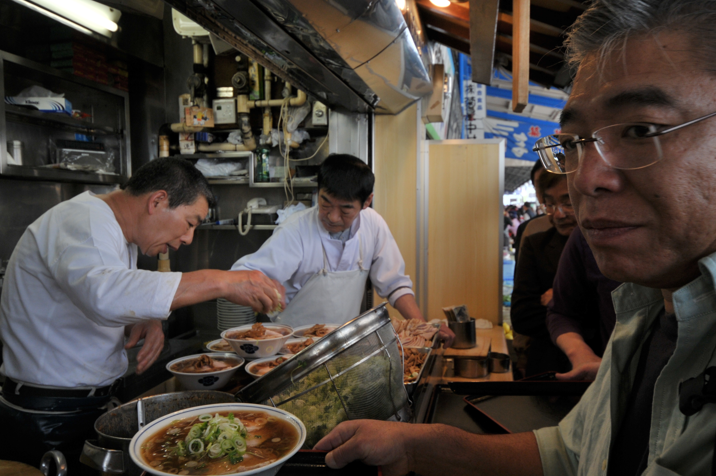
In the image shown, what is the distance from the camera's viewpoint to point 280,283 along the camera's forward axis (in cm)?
341

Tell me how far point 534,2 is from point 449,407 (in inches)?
154

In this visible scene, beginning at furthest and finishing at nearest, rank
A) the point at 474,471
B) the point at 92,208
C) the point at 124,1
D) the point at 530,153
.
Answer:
the point at 530,153 > the point at 124,1 > the point at 92,208 > the point at 474,471

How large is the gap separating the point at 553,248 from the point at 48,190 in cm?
447

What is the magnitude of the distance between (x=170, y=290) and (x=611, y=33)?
68.2 inches

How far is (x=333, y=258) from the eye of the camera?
3.93 metres

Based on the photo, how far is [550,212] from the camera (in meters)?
3.28

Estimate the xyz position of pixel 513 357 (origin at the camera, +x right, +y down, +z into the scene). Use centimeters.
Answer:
(157, 121, 511)

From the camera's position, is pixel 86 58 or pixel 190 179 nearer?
pixel 190 179

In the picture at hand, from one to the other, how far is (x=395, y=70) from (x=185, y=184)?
1.69m

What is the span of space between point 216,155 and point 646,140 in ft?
17.5

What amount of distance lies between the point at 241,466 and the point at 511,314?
2.97m

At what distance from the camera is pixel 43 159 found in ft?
14.9

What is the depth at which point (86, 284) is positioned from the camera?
1.97 metres

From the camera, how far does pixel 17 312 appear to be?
2281mm

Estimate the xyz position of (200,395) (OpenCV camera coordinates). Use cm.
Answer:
(-47, 47, 151)

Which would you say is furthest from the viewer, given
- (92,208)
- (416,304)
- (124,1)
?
(416,304)

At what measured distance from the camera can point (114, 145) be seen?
5.39 meters

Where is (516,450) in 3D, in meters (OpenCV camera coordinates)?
(0.40, 0.54, 1.30)

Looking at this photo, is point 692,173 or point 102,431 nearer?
point 692,173

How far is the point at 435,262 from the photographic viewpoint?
211 inches

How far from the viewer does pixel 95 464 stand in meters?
1.21

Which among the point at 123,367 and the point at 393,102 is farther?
the point at 393,102
